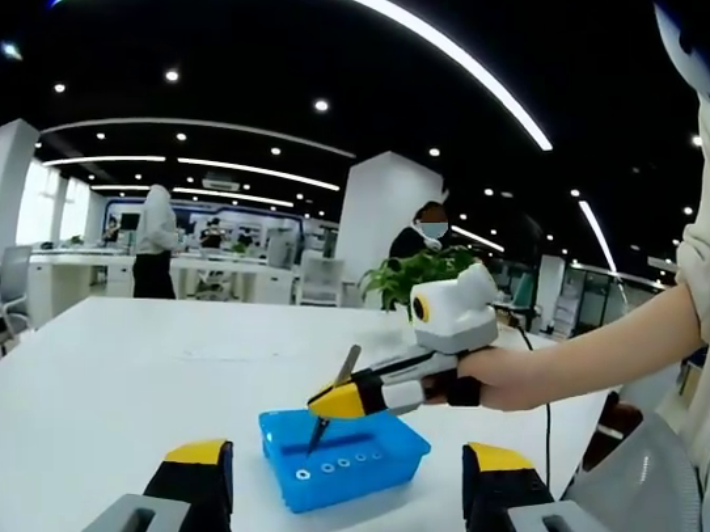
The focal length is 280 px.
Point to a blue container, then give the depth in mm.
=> 375,473, 214 millimeters
